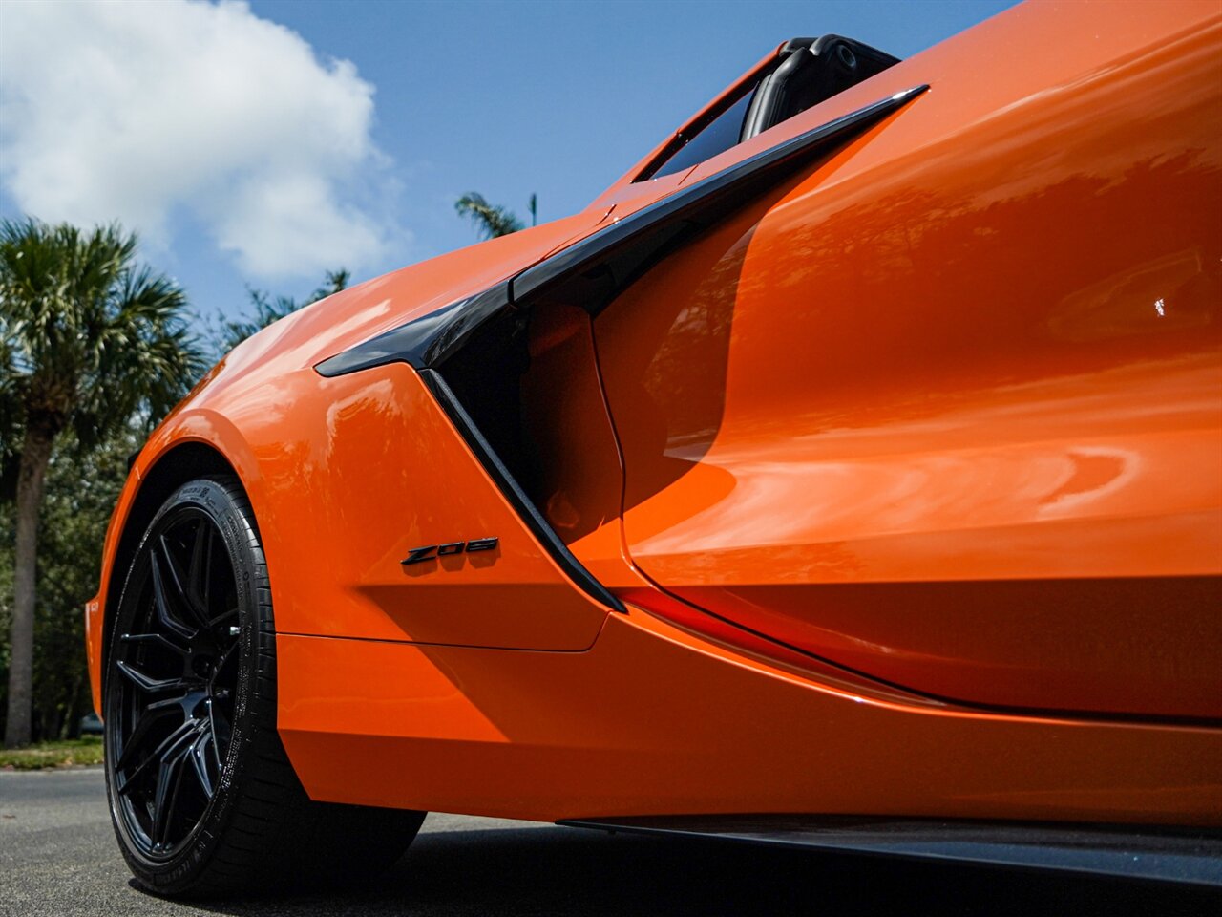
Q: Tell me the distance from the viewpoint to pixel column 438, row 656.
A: Roughly 86.7 inches
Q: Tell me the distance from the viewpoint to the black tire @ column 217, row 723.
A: Roughly 98.6 inches
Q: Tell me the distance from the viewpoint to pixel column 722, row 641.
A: Roughly 78.8 inches
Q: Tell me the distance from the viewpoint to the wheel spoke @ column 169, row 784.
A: Roughly 100.9 inches
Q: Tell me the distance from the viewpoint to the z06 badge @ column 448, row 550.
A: Roughly 86.6 inches
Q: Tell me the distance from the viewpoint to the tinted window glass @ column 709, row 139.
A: Roughly 102.0 inches
